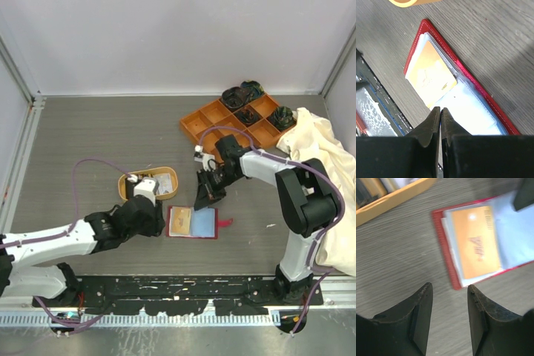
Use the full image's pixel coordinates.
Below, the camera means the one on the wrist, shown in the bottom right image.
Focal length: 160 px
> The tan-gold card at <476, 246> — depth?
About 204 mm
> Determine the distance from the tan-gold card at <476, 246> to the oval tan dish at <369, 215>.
About 125 mm
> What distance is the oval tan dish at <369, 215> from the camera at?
About 160 mm
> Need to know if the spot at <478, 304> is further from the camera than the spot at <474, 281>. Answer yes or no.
No
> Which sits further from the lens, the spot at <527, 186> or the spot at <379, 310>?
The spot at <379, 310>
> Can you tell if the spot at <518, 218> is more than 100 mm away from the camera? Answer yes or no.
Yes
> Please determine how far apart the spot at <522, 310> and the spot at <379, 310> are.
About 201 mm
